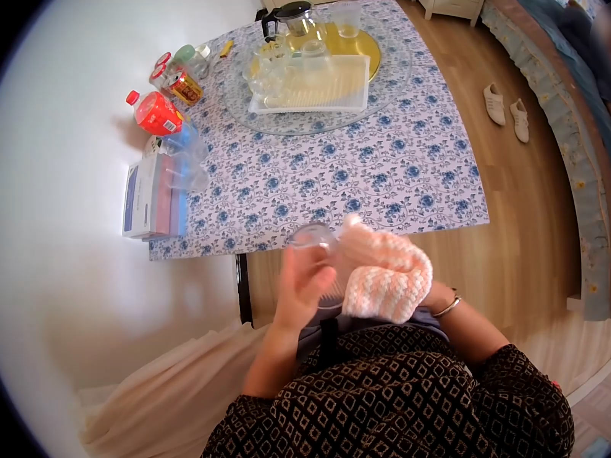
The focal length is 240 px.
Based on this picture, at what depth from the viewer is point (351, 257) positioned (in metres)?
0.31

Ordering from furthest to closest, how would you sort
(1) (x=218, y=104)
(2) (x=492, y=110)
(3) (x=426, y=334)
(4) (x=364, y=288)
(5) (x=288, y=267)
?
(2) (x=492, y=110)
(1) (x=218, y=104)
(3) (x=426, y=334)
(5) (x=288, y=267)
(4) (x=364, y=288)

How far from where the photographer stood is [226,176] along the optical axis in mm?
494

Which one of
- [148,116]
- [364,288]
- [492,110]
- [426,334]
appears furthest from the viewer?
[492,110]

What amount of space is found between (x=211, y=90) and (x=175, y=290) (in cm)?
61.6

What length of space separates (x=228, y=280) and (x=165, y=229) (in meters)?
0.50

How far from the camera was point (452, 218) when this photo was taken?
0.37 m

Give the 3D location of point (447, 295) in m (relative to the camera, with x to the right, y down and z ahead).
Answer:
(0.182, 0.088, 0.255)

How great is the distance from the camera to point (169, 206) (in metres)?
0.50

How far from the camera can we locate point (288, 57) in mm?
393

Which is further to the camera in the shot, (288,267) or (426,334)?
(426,334)

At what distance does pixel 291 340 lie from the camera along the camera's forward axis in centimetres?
28.7

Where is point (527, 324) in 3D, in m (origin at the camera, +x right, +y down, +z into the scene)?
(1.174, 0.523, 0.745)

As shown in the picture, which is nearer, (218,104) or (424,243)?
(218,104)

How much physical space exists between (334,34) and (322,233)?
0.53m

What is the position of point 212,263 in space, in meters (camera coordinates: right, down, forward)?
(-0.349, 0.128, 0.826)

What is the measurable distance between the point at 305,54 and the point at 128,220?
544mm

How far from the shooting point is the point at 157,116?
0.39 metres

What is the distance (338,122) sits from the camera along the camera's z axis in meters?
0.44

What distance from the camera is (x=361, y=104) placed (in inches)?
15.38

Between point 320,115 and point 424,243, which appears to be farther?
point 424,243

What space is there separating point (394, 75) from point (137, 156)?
69.7 cm

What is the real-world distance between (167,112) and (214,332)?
0.51 m
